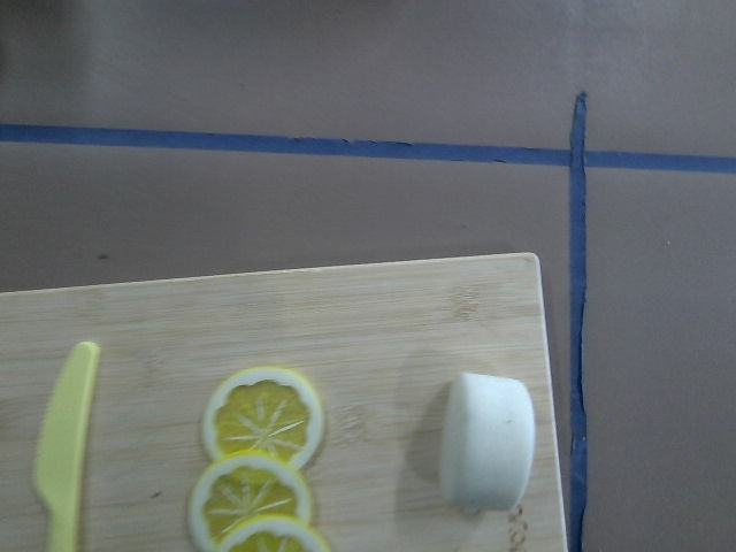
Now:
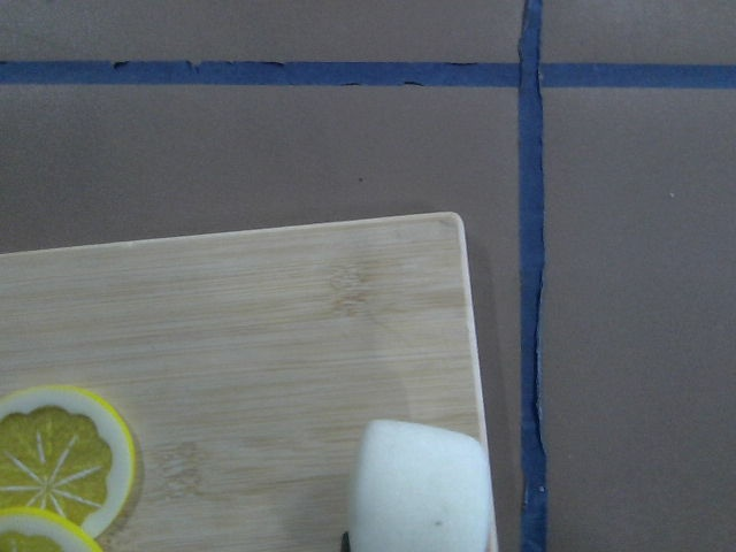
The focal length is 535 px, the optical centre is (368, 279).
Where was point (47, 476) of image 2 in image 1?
[265, 429]
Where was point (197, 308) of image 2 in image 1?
[363, 315]
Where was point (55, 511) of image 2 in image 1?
[271, 452]
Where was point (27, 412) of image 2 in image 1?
[250, 384]
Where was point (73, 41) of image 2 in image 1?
[259, 121]
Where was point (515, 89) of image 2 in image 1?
[567, 167]
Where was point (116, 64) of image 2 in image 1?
[295, 139]
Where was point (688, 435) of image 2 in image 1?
[677, 402]
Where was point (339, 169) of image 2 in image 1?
[450, 219]
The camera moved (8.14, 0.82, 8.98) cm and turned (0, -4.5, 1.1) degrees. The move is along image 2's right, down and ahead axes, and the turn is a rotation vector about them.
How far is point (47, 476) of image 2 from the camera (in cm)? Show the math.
Match in image 1: (265, 429)
Lens distortion: small
With the camera's turn undone = (265, 429) rotated by (0, 4.5, -1.1) degrees = (311, 429)
Shift in x = 311 - 47 = 264 px
Pixels from centre = 311 - 368 = -57 px
Depth = (focal length * move right - pixels from centre * move ahead) / shift = (535 * 8.14 - (-57) * 8.98) / 264 = (4354.9 - (-511.86)) / 264 = 4866.76 / 264 = 18.4 cm
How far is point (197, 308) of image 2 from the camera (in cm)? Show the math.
Match in image 1: (363, 315)
Lens distortion: small
With the camera's turn undone = (363, 315) rotated by (0, 4.5, -1.1) degrees = (406, 315)
Shift in x = 406 - 197 = 209 px
Pixels from centre = 406 - 368 = 38 px
Depth = (focal length * move right - pixels from centre * move ahead) / shift = (535 * 8.14 - 38 * 8.98) / 209 = (4354.9 - 341.24) / 209 = 4013.66 / 209 = 19.2 cm
